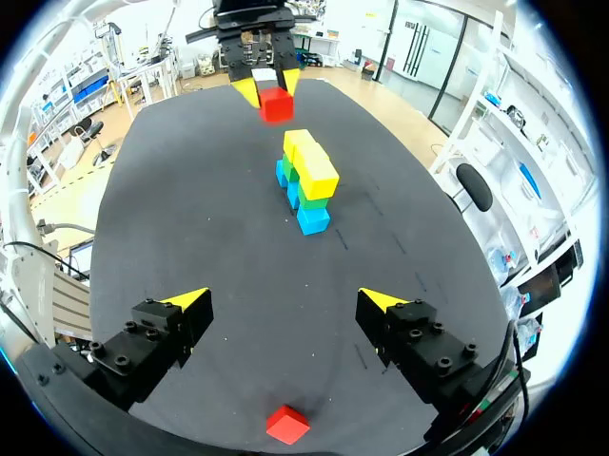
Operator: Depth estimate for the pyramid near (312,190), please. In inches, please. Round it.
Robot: 8
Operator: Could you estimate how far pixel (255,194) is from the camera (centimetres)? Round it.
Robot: 29
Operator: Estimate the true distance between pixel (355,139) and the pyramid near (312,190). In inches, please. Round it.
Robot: 11
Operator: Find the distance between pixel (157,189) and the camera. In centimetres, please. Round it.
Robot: 28
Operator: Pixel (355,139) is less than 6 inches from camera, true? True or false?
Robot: False.
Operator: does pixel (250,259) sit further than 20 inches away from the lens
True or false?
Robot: False.
